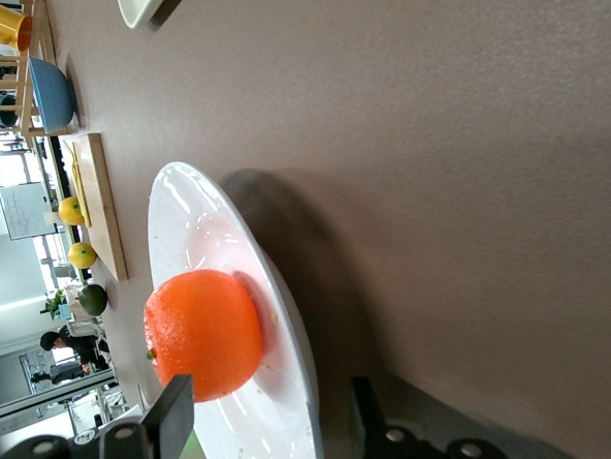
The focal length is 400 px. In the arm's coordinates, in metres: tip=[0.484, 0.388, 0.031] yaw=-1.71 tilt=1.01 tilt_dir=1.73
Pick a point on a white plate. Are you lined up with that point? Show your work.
White plate: pixel (258, 433)
Spot straight below the gripper: (340, 364)
Gap right in the image ~ -0.065 m
Gap up in the image ~ -0.090 m
Image right, in the arm's axes = (cos(yaw), sin(yaw)) = (cos(-1.71), sin(-1.71)) = (-0.139, -0.990)
Image up, in the arm's axes = (-sin(yaw), cos(yaw)) = (0.990, -0.139)
Move = gap right * image right + gap up * image up = -0.065 * (-0.139, -0.990) + (-0.090) * (0.990, -0.139) = (-0.080, 0.077) m
Target = tip + move = (0.484, 0.388) + (-0.080, 0.077) = (0.404, 0.465) m
Length of the move = sqrt((-0.080)**2 + 0.077**2) = 0.111 m
Lined up (within 0.02 m)? 0.111 >= 0.02, so no
